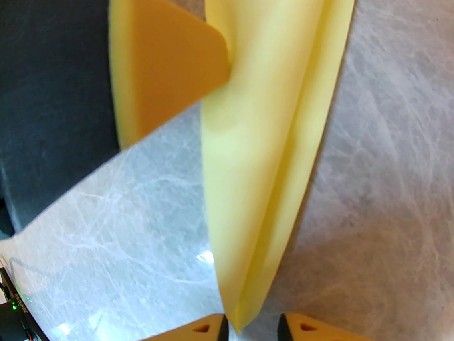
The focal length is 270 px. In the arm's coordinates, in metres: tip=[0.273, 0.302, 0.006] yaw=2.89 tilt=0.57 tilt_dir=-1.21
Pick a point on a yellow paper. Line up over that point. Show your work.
Yellow paper: pixel (281, 16)
Spot straight below the gripper: (258, 312)
Gap right in the image ≈ 0.013 m
Gap up in the image ≈ 0.105 m
Image right, in the arm's axes = (cos(yaw), sin(yaw)) = (cos(2.89), sin(2.89)) = (-0.969, 0.249)
Image up, in the arm's axes = (-sin(yaw), cos(yaw)) = (-0.249, -0.969)
Move = gap right * image right + gap up * image up = 0.013 * (-0.969, 0.249) + 0.105 * (-0.249, -0.969) = (-0.039, -0.099) m
Target = tip + move = (0.273, 0.302) + (-0.039, -0.099) = (0.234, 0.203) m
Distance to move = sqrt((-0.039)^2 + (-0.099)^2) = 0.106 m
Lined up before the move (within 0.02 m)? 0.106 >= 0.02, so no
